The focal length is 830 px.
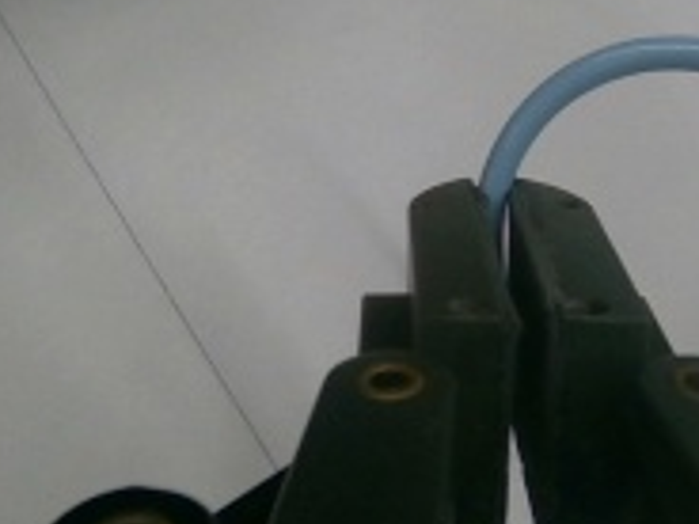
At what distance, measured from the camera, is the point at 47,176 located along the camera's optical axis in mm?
204

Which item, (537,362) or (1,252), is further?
(1,252)

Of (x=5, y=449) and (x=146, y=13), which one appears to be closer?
(x=5, y=449)

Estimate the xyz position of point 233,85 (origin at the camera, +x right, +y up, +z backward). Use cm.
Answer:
(-2.9, 4.6, -21.3)

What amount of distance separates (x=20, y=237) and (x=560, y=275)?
0.500 feet

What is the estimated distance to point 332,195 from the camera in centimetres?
20.3

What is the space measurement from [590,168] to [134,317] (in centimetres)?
11.6

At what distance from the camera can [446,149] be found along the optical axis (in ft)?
0.681

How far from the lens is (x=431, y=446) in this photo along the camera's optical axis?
0.062m

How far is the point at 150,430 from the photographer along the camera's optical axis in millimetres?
183

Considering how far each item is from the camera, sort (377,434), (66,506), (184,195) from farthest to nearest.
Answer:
(184,195)
(66,506)
(377,434)

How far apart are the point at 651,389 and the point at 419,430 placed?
21 millimetres

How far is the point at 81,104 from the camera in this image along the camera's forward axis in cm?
21.1

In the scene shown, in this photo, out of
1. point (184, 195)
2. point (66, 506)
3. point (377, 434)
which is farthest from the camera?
point (184, 195)

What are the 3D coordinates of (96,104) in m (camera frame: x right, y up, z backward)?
(-0.063, 0.040, -0.211)

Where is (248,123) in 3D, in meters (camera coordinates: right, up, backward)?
(-0.025, 0.035, -0.210)

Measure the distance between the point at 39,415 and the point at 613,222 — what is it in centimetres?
13.9

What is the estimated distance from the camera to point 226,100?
212mm

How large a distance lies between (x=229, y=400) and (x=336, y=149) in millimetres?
66

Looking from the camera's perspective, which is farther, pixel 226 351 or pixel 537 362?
pixel 226 351

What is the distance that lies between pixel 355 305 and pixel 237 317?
1.06 inches

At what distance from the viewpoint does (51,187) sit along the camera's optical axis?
0.203m

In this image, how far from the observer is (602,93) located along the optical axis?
0.214 metres
